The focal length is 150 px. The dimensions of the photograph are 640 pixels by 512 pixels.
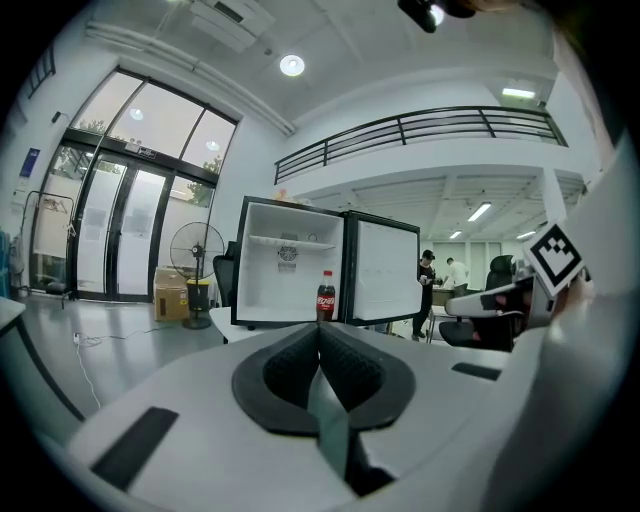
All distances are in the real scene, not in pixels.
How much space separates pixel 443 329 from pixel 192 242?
3127 millimetres

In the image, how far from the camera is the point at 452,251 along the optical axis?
4.333 m

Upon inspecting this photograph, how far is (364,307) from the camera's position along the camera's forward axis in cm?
54.5

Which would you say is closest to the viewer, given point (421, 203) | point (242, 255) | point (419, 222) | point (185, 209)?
point (242, 255)

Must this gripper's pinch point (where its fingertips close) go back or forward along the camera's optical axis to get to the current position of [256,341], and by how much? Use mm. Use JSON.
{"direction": "back", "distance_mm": 32}

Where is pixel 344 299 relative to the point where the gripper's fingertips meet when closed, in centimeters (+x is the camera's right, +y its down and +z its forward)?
(9.2, 13.0, 45.8)

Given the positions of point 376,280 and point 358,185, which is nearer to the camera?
point 376,280

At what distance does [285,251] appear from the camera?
73.6cm

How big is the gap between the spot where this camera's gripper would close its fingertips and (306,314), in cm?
52.6

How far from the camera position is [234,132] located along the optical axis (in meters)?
2.875

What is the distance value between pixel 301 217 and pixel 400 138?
2672 millimetres

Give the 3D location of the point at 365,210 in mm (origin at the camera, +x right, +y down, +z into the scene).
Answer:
(1271, -1147, 3941)

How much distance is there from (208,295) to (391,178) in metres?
3.789

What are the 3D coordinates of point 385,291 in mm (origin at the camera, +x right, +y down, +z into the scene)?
(274, 162, 582)

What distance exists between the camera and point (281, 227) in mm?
714

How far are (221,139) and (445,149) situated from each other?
14.469 ft

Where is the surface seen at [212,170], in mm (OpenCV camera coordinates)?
(-2324, -1795, 2660)

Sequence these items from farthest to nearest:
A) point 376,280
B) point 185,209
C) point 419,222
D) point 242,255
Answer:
point 419,222 > point 185,209 > point 376,280 > point 242,255

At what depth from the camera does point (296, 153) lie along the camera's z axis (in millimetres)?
3357

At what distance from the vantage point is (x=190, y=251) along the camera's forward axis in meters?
1.713

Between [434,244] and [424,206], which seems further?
[434,244]

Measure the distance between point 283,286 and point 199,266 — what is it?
1865mm

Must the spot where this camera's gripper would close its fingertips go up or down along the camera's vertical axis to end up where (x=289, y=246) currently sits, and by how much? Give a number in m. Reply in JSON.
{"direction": "up", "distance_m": 0.082}

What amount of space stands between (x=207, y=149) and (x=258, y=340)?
13.534 feet

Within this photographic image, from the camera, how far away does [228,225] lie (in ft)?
9.507

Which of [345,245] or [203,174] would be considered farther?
[203,174]

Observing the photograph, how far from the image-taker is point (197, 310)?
2.022m
